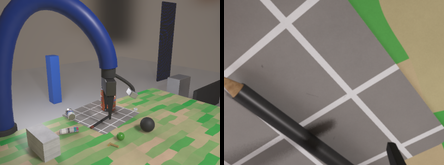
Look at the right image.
The forward distance from the fingertips along the tool axis to the marker is 2.7 cm.
Measured left/right from the fingertips, the marker sits 1.0 cm to the left.
